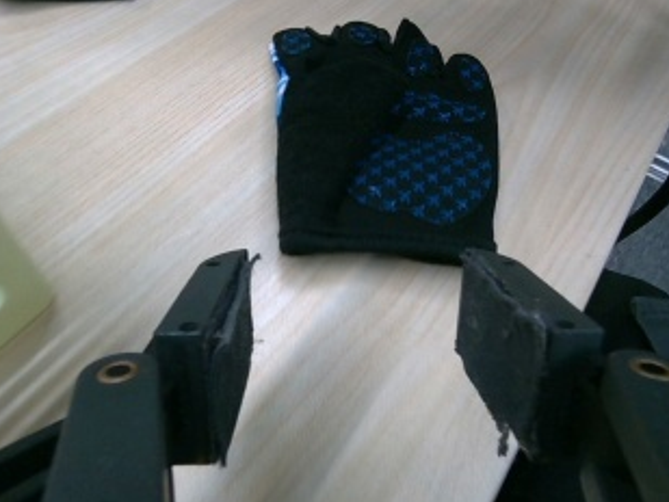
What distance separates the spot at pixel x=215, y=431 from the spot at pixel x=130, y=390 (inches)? about 0.6 inches
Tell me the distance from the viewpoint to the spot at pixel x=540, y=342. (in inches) about 2.9 inches
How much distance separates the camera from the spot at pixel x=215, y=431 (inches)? about 2.9 inches
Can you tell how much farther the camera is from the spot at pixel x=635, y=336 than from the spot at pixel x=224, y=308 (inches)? about 6.1 inches
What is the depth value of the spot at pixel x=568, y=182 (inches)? about 7.0 inches
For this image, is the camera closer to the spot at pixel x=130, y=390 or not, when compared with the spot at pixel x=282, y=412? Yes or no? yes
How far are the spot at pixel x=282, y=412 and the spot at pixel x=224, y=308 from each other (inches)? about 2.2 inches
